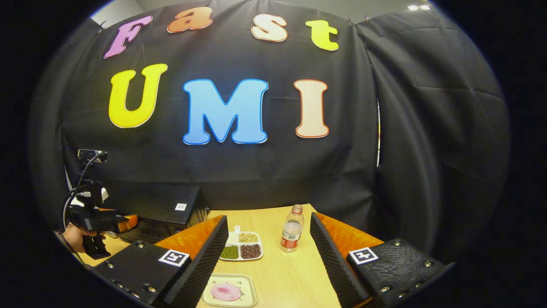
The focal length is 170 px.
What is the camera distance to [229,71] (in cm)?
54.6

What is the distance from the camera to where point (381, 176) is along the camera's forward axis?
727 mm

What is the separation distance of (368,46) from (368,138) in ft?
2.109

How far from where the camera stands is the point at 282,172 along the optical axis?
2.330 feet

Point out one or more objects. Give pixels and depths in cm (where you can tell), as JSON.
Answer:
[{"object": "small tray", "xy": [249, 290]}, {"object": "bottle", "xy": [291, 229], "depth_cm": 42.0}, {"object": "table", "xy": [291, 278]}, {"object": "food", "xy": [226, 292]}]

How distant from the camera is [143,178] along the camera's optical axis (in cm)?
54.4

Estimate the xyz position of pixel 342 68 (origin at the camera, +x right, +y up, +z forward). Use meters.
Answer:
(0.360, 0.487, 0.666)

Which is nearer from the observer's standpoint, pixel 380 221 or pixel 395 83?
pixel 395 83

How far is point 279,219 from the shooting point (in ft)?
2.139

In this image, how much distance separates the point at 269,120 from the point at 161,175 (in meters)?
0.536

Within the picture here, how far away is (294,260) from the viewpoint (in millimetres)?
404

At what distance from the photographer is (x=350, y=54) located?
25.92 inches

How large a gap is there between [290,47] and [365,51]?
0.488m

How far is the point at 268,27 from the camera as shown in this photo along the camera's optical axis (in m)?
0.540

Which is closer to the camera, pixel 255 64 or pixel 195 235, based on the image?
pixel 195 235

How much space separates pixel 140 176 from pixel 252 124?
571mm

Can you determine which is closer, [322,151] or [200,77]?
[200,77]

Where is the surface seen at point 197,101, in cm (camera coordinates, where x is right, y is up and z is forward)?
(-29.0, 22.8, 54.1)
